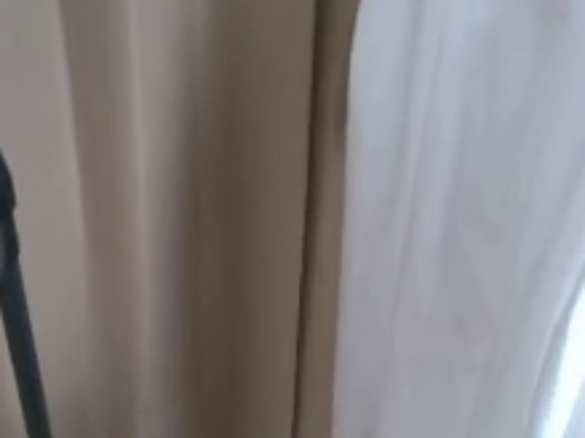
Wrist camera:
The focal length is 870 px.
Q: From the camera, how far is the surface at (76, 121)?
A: Approx. 924mm
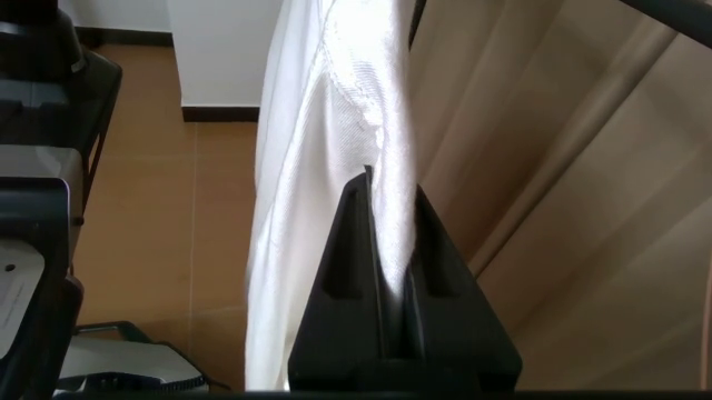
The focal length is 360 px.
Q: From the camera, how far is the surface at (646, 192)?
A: Approx. 550mm
